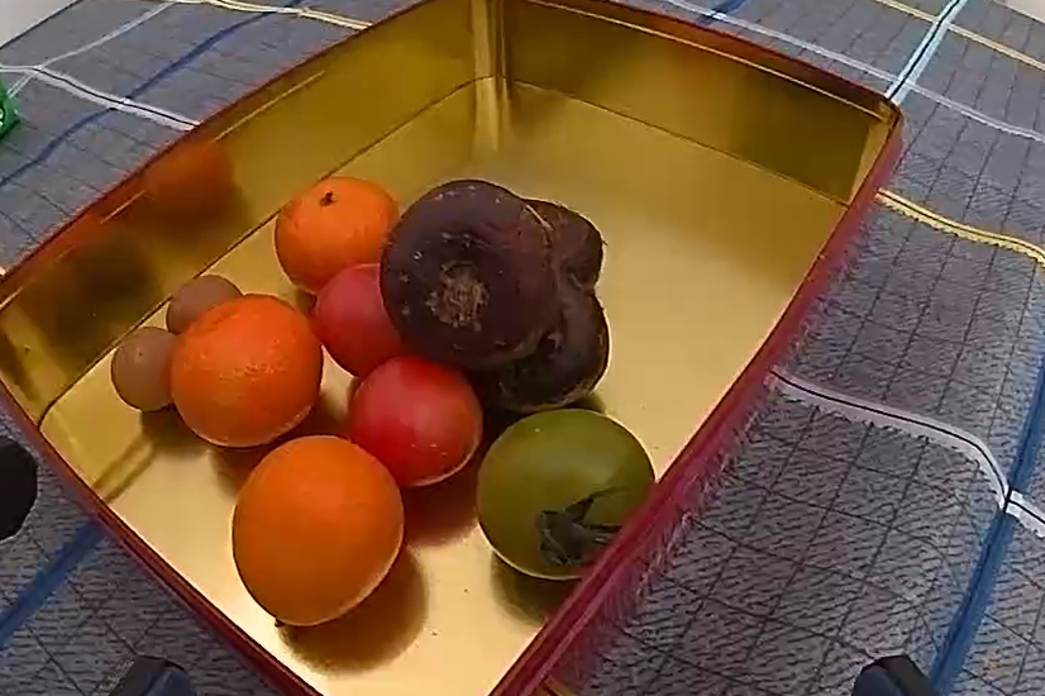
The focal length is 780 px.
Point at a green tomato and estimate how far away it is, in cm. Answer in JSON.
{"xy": [566, 491], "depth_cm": 15.4}
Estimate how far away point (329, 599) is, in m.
0.15
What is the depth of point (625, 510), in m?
0.15
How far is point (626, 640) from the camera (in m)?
0.17
